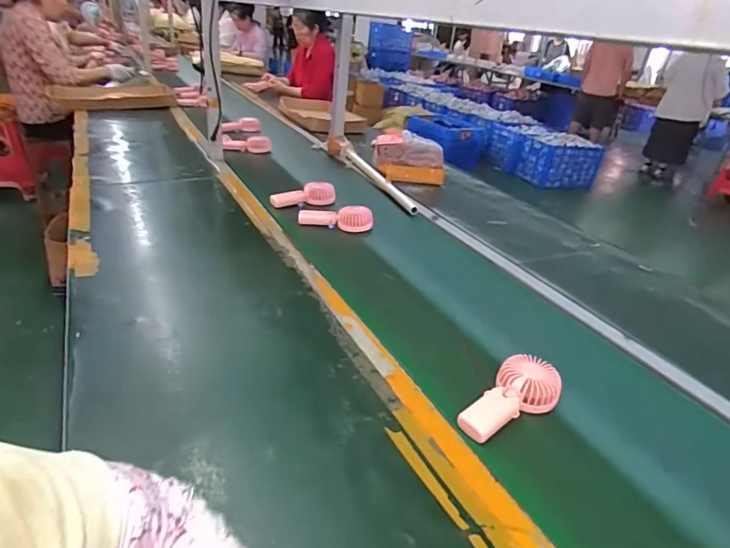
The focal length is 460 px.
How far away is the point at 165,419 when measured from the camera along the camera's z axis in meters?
0.586

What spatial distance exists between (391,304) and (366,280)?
76mm

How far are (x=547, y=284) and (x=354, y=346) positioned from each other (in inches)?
19.49

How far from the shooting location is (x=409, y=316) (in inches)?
39.85

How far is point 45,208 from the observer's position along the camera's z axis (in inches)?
83.41

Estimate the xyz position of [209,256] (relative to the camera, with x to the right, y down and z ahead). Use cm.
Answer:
(-32.2, -3.6, 95.6)

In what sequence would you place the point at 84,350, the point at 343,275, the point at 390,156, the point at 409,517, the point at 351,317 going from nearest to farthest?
the point at 409,517 → the point at 84,350 → the point at 351,317 → the point at 343,275 → the point at 390,156

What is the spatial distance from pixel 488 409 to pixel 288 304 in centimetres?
36.5

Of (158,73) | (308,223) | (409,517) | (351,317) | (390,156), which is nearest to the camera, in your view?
(409,517)

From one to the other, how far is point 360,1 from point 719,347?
911 millimetres

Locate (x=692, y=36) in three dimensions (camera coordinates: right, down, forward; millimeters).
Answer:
(217, -157, 306)

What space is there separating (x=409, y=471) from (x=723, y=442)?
0.465m

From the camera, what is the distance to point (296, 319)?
759mm

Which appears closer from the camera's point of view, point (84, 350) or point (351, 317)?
point (84, 350)

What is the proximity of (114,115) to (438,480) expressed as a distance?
5.752 feet

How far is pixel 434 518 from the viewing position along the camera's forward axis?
0.499 m

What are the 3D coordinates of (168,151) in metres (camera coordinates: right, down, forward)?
(-0.647, -0.402, 1.522)

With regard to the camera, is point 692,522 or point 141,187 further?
point 141,187

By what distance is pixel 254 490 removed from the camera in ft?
1.696

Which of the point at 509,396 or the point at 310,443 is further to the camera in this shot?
the point at 509,396

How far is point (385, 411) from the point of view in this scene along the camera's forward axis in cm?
61.8

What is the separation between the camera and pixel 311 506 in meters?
0.504

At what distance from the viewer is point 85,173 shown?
124.0 centimetres
